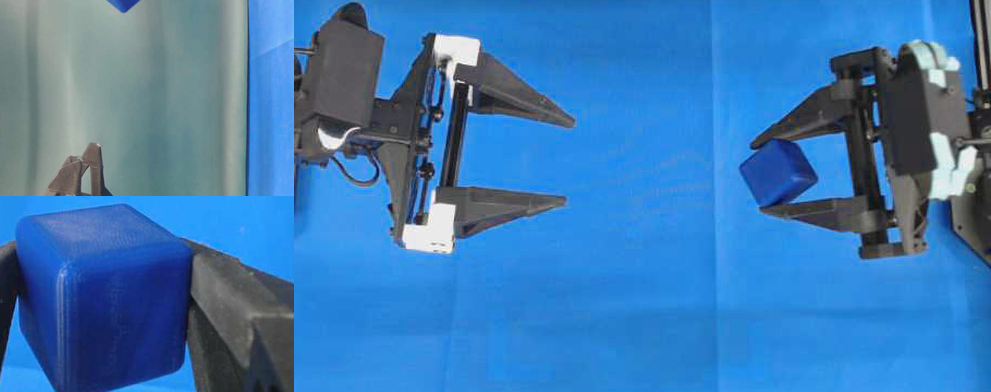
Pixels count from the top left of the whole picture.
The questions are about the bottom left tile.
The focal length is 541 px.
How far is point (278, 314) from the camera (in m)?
0.090
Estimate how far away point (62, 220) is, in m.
0.143
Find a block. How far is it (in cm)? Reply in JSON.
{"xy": [101, 299], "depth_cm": 12.4}
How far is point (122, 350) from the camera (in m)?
0.132
